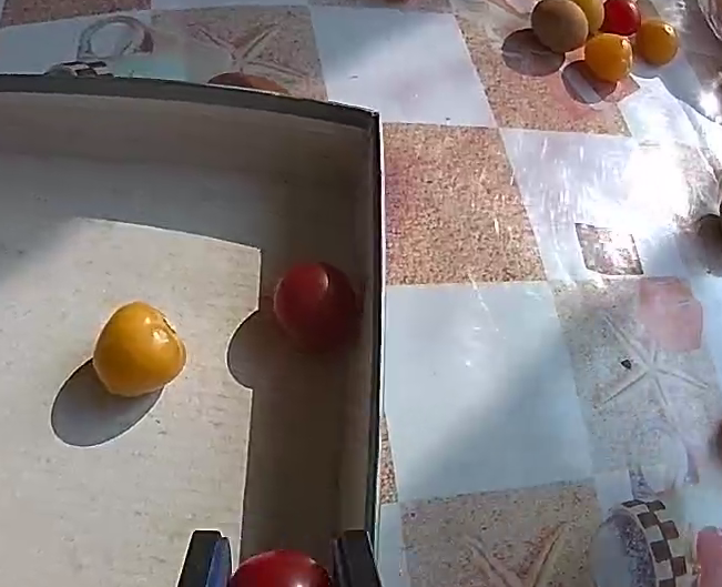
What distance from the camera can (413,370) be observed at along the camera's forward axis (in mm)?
203

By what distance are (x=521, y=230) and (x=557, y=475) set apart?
85mm

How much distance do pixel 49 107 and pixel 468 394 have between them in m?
0.157

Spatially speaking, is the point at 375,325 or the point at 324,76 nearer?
the point at 375,325

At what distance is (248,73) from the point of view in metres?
0.245

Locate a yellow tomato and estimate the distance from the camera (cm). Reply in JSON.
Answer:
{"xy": [135, 350], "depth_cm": 16.3}

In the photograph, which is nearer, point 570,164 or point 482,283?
point 482,283

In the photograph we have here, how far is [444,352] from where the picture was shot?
0.208m

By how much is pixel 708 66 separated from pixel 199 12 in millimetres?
253

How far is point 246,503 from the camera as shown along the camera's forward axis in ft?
0.565

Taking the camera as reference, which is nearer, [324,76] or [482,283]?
[482,283]

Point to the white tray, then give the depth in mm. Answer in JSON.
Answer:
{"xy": [366, 240], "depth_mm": 190}

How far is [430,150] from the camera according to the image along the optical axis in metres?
0.244

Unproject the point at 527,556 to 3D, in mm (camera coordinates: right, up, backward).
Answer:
(50, -74, -183)

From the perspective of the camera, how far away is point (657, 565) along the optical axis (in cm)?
18.9

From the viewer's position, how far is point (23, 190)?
0.203m

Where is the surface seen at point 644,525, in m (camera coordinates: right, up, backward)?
(0.092, -0.070, -0.195)

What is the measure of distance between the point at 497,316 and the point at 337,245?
56 mm

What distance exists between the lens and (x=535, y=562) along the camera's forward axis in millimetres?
183
